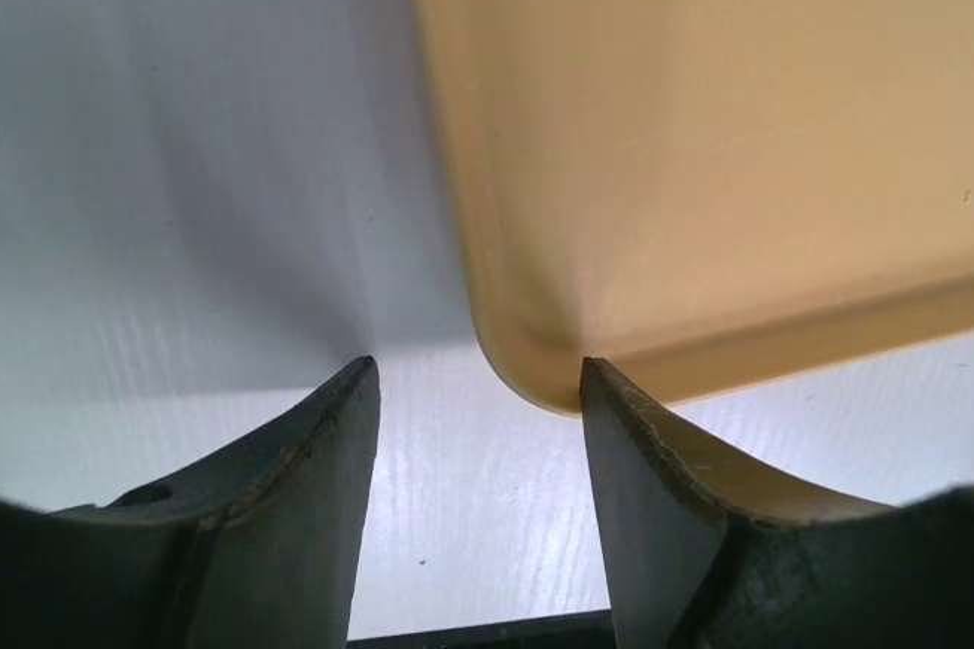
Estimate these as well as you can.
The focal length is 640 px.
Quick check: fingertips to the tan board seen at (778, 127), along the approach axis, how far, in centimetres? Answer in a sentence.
For the fingertips to be even with the tan board seen at (778, 127), the arm must advance 3.6 centimetres.
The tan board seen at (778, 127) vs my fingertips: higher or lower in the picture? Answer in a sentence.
The tan board seen at (778, 127) is higher in the picture.
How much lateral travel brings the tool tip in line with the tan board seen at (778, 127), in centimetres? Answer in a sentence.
The left-right offset of the tan board seen at (778, 127) with respect to the end effector is 6.6 centimetres to the right.
